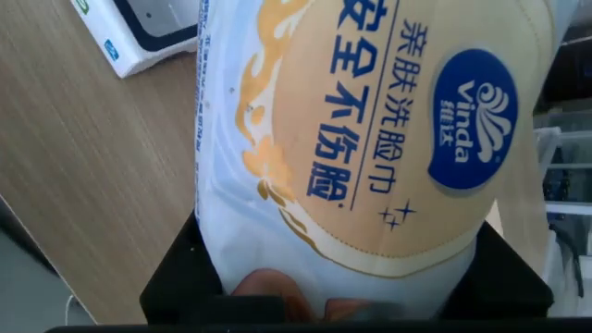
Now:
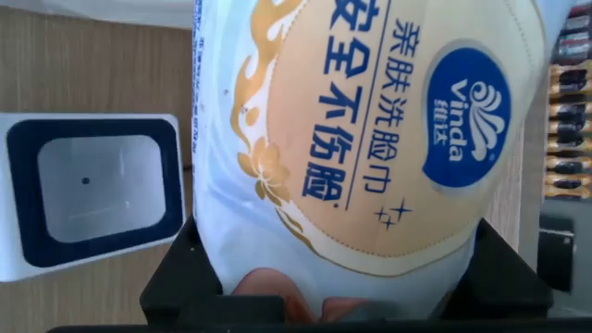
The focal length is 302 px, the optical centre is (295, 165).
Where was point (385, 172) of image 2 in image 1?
moved
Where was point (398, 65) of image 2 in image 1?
moved
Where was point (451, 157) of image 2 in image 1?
moved
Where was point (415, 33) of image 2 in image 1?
moved
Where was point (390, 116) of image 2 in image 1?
moved
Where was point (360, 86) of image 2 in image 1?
moved
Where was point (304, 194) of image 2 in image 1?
moved
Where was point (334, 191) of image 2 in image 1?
moved
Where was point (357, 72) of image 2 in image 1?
moved
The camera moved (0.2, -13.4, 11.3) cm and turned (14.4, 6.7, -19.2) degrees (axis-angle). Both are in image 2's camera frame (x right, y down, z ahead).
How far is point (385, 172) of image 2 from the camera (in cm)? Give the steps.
Match in image 1: it moved, so can't triangulate
Depth by eye ≈ 5.9 cm
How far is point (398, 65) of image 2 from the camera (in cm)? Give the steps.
Match in image 1: it moved, so can't triangulate
Depth by eye ≈ 5.4 cm
